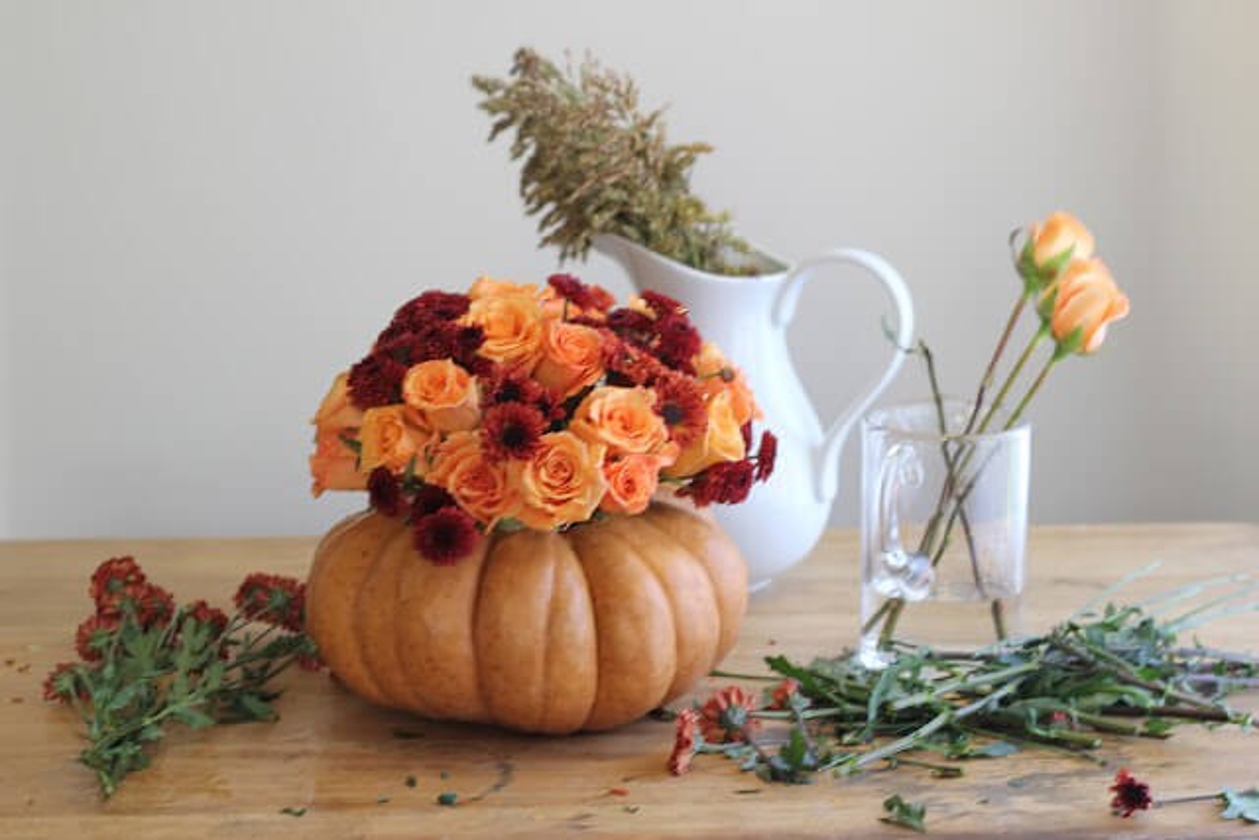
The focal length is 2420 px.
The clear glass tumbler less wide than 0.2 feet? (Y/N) N
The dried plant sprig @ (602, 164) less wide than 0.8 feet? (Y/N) Y
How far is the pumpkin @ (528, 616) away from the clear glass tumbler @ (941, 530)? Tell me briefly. 0.9 feet
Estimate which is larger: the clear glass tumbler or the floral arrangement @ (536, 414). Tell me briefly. bigger is the floral arrangement
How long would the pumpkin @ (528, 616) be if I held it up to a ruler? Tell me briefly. It's 0.8 feet long.
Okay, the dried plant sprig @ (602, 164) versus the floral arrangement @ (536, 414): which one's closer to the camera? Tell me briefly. It's the floral arrangement.
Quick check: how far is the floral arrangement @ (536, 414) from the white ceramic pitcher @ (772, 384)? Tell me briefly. Roughly 1.1 feet.
